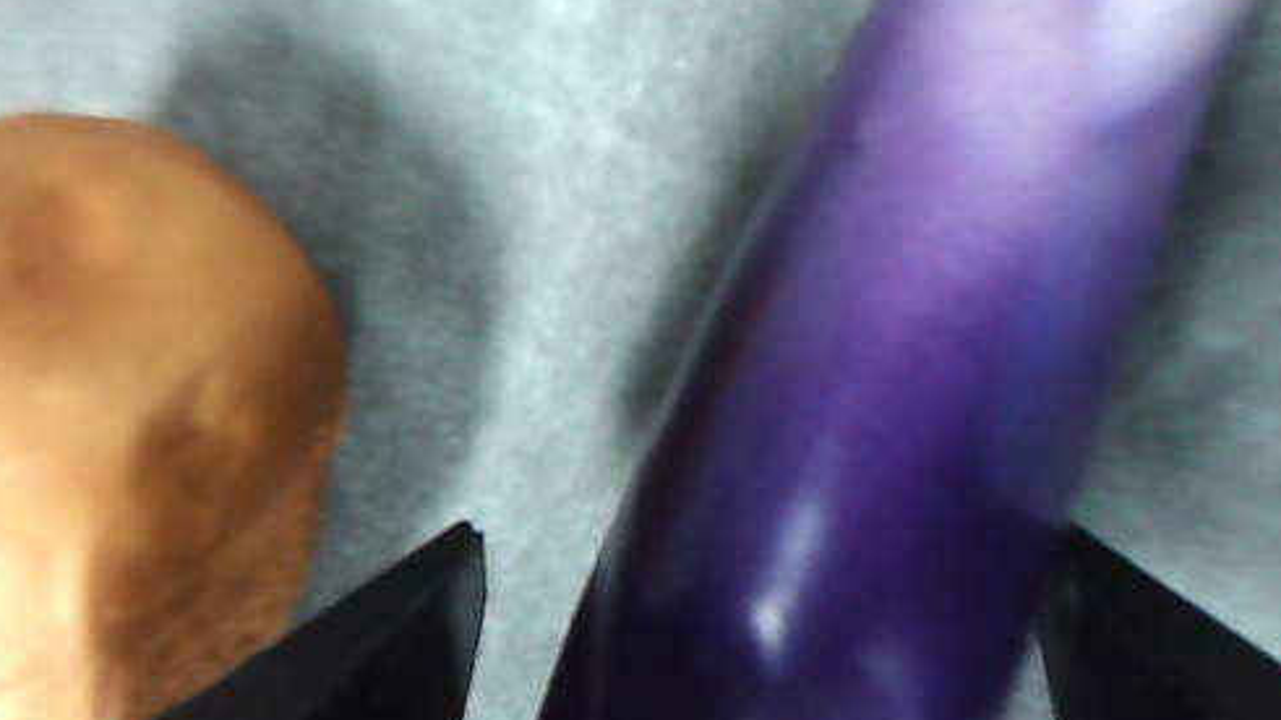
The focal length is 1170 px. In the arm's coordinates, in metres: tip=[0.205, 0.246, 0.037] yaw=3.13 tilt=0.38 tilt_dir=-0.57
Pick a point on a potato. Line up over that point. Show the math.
Potato: pixel (97, 439)
Spot straight below the gripper: (765, 557)
Gap right in the image ≈ -0.053 m
Gap up in the image ≈ 0.016 m
Image right, in the arm's axes = (cos(yaw), sin(yaw)) = (cos(3.13), sin(3.13)) = (-1.000, 0.012)
Image up, in the arm's axes = (-sin(yaw), cos(yaw)) = (-0.012, -1.000)
Move = gap right · image right + gap up · image up = -0.053 · (-1.000, 0.012) + 0.016 · (-0.012, -1.000) = (0.053, -0.017) m
New position = tip + move = (0.205, 0.246) + (0.053, -0.017) = (0.258, 0.229) m
Length of the move = √(0.053² + (-0.017)²) = 0.056 m
Already lined up (within 0.02 m)? 0.056 ≥ 0.02, so no
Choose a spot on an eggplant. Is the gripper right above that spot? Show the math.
Eggplant: pixel (919, 410)
Spot straight below the gripper: (765, 557)
Gap right in the image ≈ 0.020 m
Gap up in the image ≈ 0.024 m
Image right, in the arm's axes = (cos(yaw), sin(yaw)) = (cos(3.13), sin(3.13)) = (-1.000, 0.012)
Image up, in the arm's axes = (-sin(yaw), cos(yaw)) = (-0.012, -1.000)
Move = gap right · image right + gap up · image up = 0.020 · (-1.000, 0.012) + 0.024 · (-0.012, -1.000) = (-0.020, -0.024) m
New position = tip + move = (0.205, 0.246) + (-0.020, -0.024) = (0.185, 0.222) m
Length of the move = √((-0.020)² + (-0.024)²) = 0.031 m
Lined up (within 0.02 m)? 0.031 ≥ 0.02, so no
